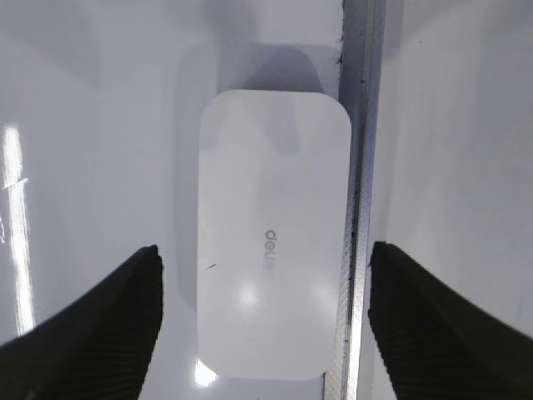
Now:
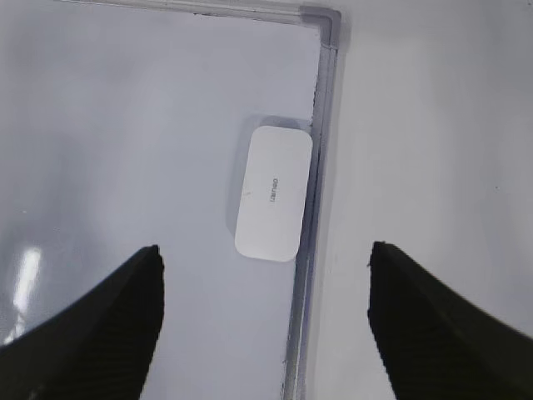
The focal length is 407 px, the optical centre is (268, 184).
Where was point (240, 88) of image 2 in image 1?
out of view
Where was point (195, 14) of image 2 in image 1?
out of view
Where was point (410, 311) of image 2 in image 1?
on the gripper
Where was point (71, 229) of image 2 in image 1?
out of view
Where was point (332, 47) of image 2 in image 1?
out of view
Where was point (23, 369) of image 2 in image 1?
on the gripper
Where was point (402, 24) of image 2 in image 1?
out of view
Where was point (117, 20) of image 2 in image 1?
out of view
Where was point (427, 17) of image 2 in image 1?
out of view
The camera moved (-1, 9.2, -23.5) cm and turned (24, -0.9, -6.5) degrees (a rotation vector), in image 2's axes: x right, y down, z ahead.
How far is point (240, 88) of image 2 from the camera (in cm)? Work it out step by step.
In image 1: out of view, so can't triangulate
Depth ~ 44.3 cm
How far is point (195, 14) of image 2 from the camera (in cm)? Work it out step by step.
In image 1: out of view, so can't triangulate
Depth ~ 46.3 cm
